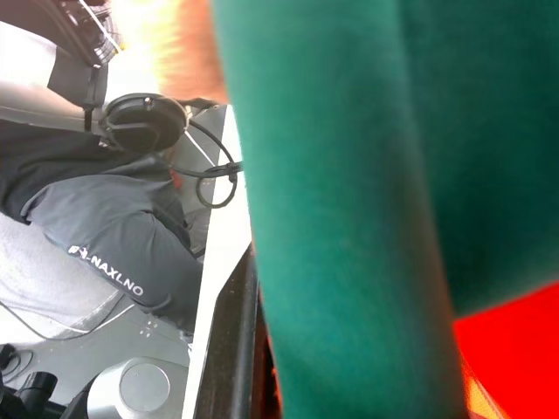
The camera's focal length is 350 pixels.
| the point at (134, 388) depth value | 40.3 centimetres |
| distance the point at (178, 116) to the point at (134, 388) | 32.0 centimetres |
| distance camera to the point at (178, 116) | 30.4 centimetres |
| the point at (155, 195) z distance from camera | 77.8 centimetres |
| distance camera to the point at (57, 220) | 66.8 centimetres |
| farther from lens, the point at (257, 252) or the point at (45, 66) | the point at (45, 66) |
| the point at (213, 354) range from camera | 6.2 centimetres |
